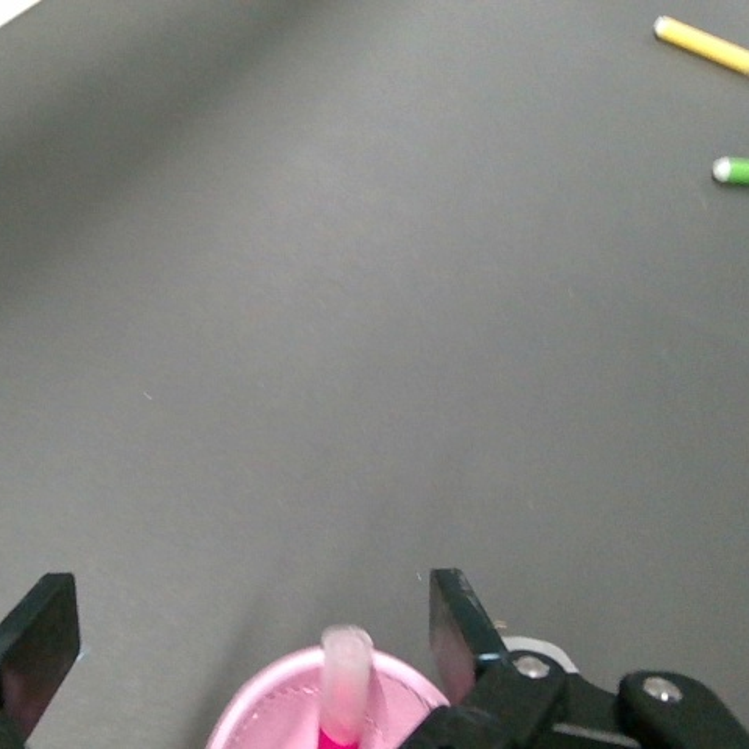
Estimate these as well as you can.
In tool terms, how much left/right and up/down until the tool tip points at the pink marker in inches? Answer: 1.2 in right; 2.4 in down.
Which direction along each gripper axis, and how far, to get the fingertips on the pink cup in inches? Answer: 0.1 in right; 3.5 in down; 3.5 in forward.
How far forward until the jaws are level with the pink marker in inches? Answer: 2.9 in.
